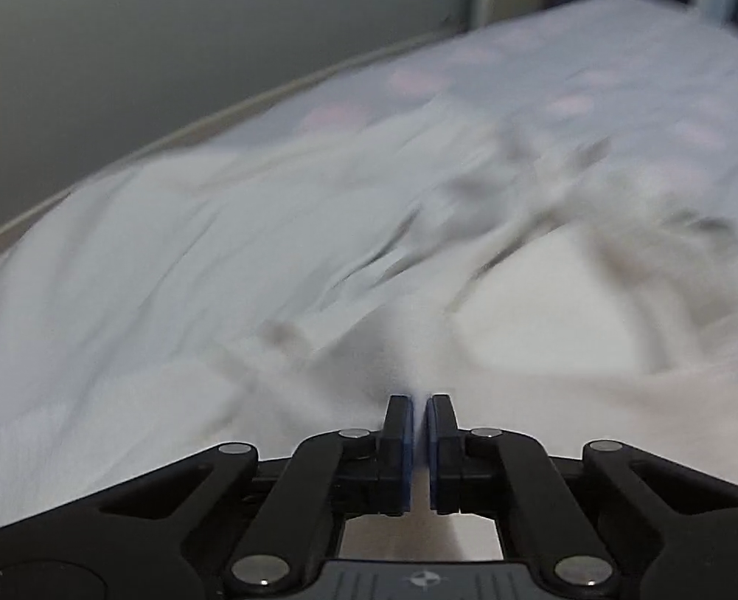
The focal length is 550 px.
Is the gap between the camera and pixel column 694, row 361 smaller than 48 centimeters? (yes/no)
yes
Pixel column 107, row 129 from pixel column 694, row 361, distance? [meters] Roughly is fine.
Around 1.39 meters.
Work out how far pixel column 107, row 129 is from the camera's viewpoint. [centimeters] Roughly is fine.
126 centimeters or so.
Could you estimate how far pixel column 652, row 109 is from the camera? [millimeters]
It's roughly 656 millimeters from the lens.
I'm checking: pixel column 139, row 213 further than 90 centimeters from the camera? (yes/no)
no
